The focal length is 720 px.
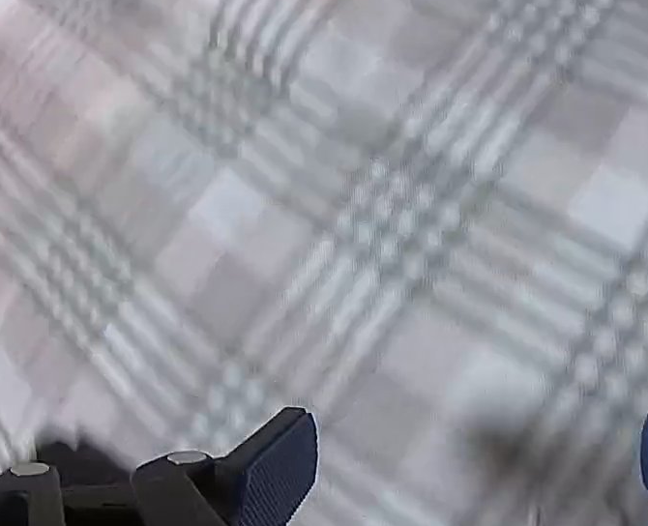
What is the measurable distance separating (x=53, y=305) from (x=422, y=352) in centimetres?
15.0

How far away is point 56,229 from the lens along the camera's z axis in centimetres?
28.4

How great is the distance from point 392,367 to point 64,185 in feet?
0.517

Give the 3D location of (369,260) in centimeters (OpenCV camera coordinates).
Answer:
(1.5, -0.1, 23.6)

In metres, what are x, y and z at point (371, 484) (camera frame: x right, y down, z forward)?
(0.013, 0.068, 0.214)

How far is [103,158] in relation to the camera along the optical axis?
0.287m

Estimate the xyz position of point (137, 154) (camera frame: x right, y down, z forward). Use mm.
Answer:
(-77, -43, 285)

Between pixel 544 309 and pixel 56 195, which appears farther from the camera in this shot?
pixel 56 195

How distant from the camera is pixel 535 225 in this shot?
22.0 cm

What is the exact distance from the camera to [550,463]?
0.196 metres

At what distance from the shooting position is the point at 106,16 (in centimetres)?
30.1

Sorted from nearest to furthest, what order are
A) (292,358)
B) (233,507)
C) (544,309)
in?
(233,507) → (544,309) → (292,358)

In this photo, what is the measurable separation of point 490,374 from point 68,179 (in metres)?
0.186

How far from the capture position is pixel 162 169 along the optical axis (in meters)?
0.278

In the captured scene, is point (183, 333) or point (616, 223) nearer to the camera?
point (616, 223)

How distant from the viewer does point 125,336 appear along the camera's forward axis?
259mm

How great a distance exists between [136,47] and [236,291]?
0.121 m

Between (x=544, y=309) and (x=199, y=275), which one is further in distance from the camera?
(x=199, y=275)

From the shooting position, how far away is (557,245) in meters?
0.215

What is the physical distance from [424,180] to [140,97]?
12.9cm

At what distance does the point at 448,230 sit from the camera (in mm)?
230

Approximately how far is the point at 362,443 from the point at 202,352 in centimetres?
6.5

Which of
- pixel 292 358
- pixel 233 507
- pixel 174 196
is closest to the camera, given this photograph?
pixel 233 507
